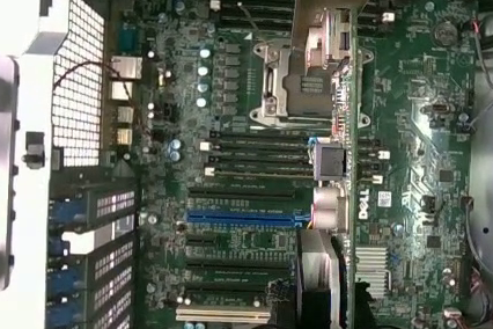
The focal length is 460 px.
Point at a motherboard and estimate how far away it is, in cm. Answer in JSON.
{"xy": [229, 133], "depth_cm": 38.4}
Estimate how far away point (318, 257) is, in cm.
13.1
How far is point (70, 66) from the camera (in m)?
0.29
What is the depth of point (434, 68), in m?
0.40
